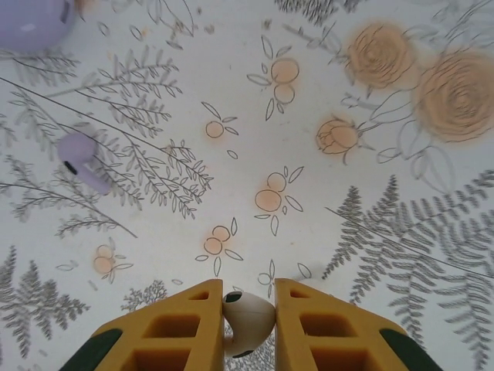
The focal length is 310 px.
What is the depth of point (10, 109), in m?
0.15
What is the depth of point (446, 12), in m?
0.13
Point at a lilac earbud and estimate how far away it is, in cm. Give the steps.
Pixel: (83, 158)
Edge pixels: (72, 132), (89, 186)
Span in the image = √((89 − 72)² + (186 − 132)²) = 57 px
Real span ≈ 2.7 cm
Depth = focal length × real span ÷ span in the image = 310 × 2.7 ÷ 57 = 14.7 cm
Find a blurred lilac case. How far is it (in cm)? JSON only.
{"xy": [35, 18], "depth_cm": 12.6}
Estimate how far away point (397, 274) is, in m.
0.15
